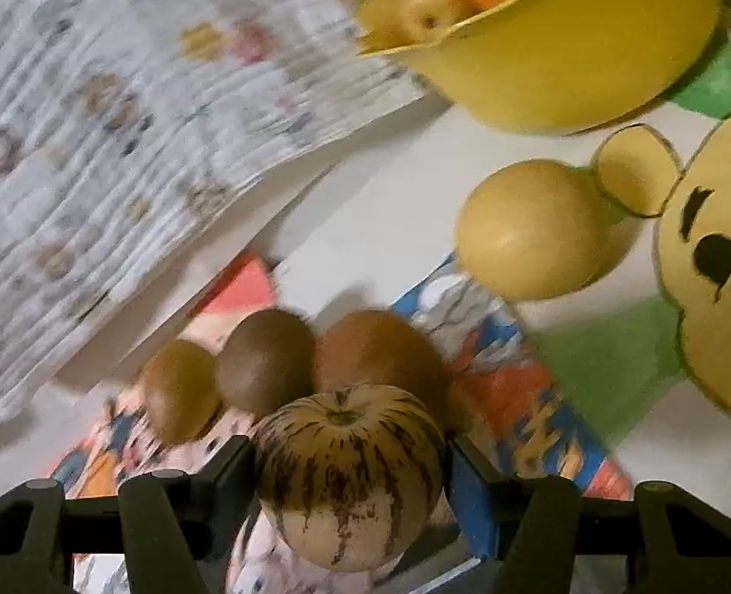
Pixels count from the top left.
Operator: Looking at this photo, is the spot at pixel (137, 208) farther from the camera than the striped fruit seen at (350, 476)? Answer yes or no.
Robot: yes
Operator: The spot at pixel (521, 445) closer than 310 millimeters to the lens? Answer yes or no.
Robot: yes
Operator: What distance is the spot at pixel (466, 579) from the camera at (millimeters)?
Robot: Roughly 161 millimeters.
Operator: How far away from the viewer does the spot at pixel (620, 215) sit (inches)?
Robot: Roughly 9.0 inches.
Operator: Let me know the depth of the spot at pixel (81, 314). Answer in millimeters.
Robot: Estimated at 395 millimeters.
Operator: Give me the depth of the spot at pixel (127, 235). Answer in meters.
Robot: Roughly 0.384 meters.
